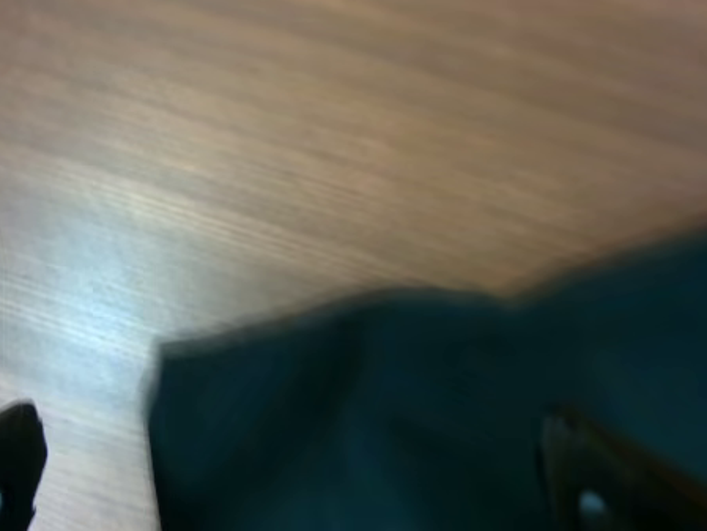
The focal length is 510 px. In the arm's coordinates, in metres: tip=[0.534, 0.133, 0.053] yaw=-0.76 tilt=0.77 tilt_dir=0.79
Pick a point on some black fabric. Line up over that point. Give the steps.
Black fabric: pixel (345, 418)
Spot straight below the gripper: (287, 423)
Gap right in the picture ≈ 0.018 m
Gap up in the picture ≈ 0.001 m
Picture right, in the arm's axes = (cos(yaw), sin(yaw)) = (cos(-0.76), sin(-0.76)) = (0.725, -0.689)
Picture up, in the arm's axes = (-sin(yaw), cos(yaw)) = (0.689, 0.725)
Move = gap right · picture right + gap up · picture up = 0.018 · (0.725, -0.689) + 0.001 · (0.689, 0.725) = (0.014, -0.012) m
Target = tip + move = (0.534, 0.133) + (0.014, -0.012) = (0.548, 0.121) m
Distance to move = √(0.014² + (-0.012)²) = 0.018 m
Lined up before moving (within 0.02 m)? 0.018 < 0.02, so yes
